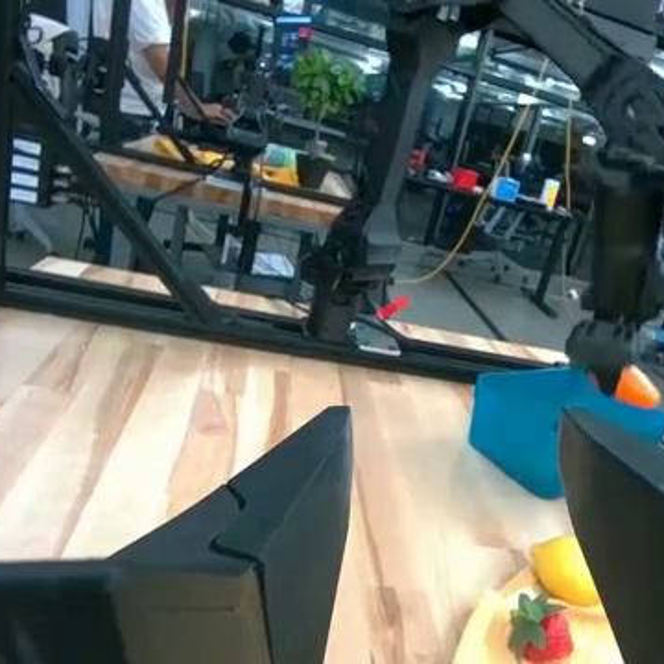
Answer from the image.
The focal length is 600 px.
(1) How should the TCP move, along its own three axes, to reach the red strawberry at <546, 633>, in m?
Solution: Right by 0.06 metres / down by 0.22 metres / forward by 0.16 metres
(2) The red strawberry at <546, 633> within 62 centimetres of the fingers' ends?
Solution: Yep
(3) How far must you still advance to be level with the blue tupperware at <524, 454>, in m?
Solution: 0.37 metres
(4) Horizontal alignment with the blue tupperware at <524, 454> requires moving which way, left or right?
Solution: Right
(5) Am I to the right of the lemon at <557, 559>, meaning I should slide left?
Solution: Nope
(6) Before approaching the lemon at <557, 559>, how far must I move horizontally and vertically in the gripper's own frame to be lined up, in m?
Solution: Right by 0.09 metres / down by 0.24 metres
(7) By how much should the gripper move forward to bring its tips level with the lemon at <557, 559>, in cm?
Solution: 23 centimetres
